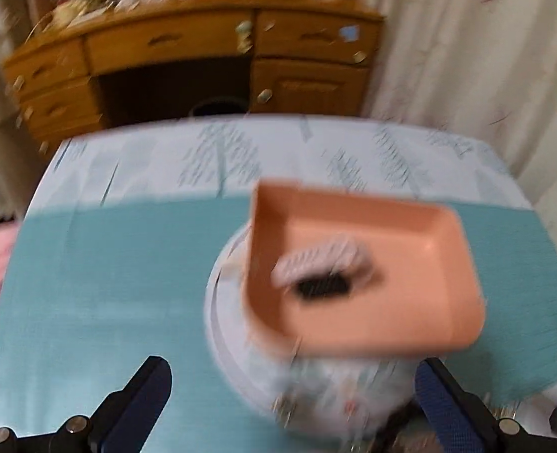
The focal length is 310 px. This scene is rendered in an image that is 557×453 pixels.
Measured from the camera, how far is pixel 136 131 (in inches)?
14.04

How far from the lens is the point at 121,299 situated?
0.723 ft

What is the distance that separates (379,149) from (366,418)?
0.972ft

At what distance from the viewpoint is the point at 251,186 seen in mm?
301

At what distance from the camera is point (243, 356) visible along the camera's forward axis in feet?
0.656

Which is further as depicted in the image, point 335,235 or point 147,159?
point 147,159

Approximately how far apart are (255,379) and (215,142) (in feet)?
0.843

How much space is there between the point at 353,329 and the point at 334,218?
9.6 centimetres

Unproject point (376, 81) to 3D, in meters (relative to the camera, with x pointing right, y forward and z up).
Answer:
(0.275, 0.803, 0.434)

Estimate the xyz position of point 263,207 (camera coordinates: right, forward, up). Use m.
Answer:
(-0.012, 0.247, 0.015)

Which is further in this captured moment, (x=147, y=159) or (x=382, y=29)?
(x=382, y=29)

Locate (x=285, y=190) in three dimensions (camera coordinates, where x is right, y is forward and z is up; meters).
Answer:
(0.005, 0.243, 0.028)

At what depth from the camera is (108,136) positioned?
353 mm

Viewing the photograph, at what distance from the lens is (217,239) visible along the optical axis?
0.260m

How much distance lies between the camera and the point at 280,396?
0.184m

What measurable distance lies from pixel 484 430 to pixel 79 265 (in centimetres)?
29.7

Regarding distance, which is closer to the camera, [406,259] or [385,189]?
[406,259]

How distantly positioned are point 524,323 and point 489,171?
232 millimetres

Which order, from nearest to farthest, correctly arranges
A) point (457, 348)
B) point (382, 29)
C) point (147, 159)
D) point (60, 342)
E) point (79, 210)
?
1. point (457, 348)
2. point (60, 342)
3. point (79, 210)
4. point (147, 159)
5. point (382, 29)

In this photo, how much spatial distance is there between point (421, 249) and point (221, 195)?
193 mm

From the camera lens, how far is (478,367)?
7.77 inches

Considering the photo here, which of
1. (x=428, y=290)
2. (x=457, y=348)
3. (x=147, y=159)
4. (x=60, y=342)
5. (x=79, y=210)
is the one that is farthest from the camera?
(x=147, y=159)

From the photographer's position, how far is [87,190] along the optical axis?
0.291 metres
